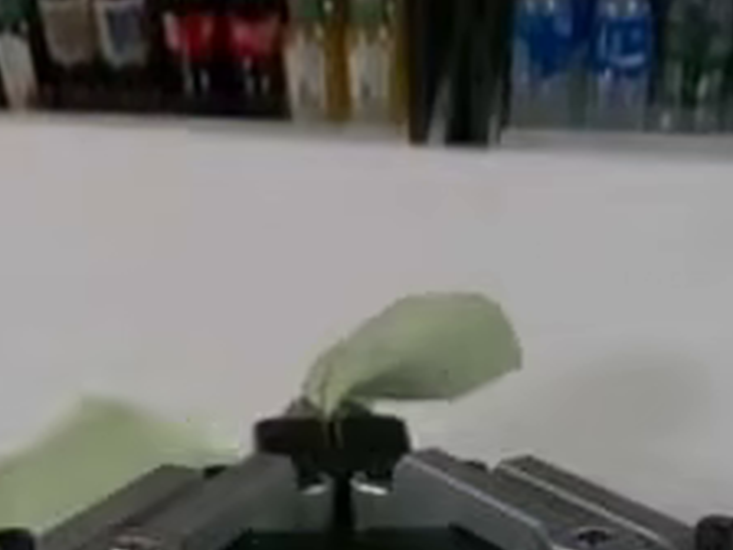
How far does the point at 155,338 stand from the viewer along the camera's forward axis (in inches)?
13.73

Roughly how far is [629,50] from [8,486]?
3.010ft

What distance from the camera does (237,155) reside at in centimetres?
43.1

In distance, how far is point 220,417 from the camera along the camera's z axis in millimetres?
320

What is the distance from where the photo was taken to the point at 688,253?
36.8 centimetres

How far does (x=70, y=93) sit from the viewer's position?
49.33 inches

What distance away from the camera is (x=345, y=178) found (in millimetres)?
414

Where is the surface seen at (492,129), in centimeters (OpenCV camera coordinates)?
(13.0, -15.4, 114.3)

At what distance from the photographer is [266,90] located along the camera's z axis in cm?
120.8

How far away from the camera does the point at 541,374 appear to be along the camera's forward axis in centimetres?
32.7

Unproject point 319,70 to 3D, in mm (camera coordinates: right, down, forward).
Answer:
(-54, -225, 1179)

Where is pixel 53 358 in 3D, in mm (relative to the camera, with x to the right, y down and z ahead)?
(-100, 26, 344)

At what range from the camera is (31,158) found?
43.9cm

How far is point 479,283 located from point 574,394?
5.7 cm

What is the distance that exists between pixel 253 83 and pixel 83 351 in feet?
2.938

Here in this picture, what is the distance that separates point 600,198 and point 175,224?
0.155 m

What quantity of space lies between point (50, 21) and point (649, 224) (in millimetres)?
976
